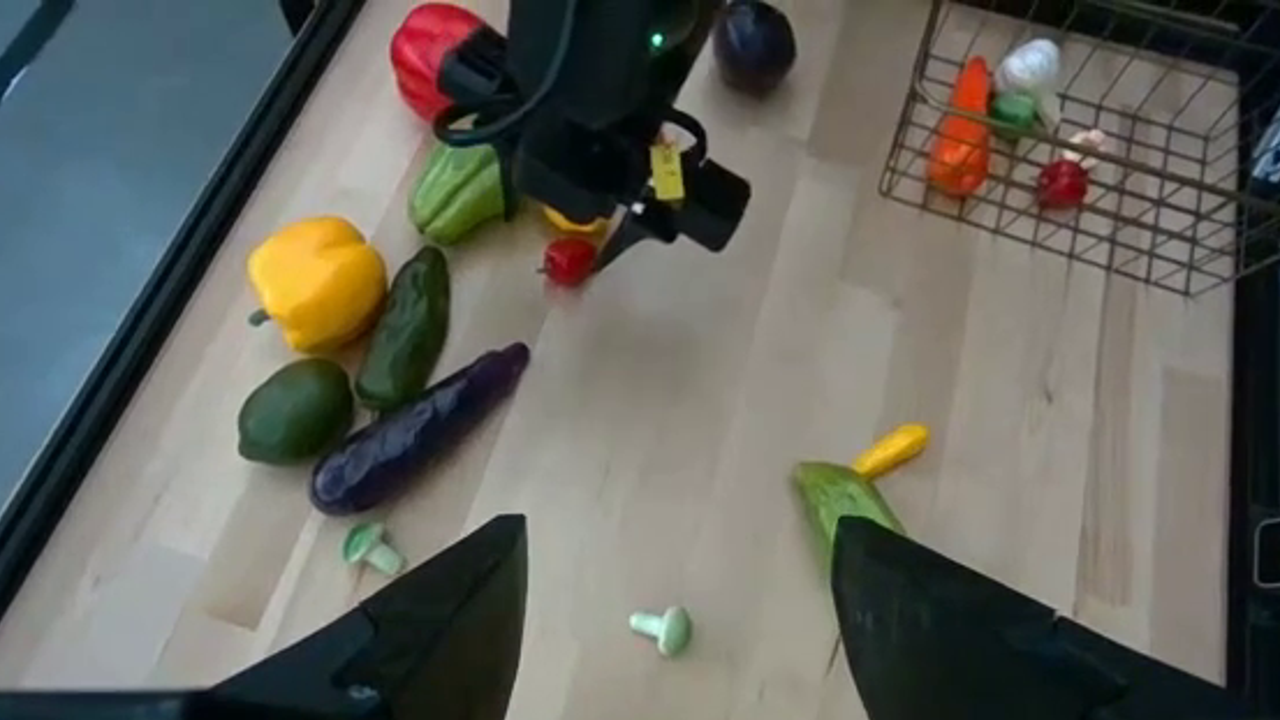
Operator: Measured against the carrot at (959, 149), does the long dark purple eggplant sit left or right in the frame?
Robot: left
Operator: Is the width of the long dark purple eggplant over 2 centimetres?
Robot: yes
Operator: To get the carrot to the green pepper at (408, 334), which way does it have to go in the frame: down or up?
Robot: down
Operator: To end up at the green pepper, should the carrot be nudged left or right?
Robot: left
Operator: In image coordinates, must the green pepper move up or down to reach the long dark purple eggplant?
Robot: down
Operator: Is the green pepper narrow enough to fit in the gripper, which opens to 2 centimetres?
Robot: no
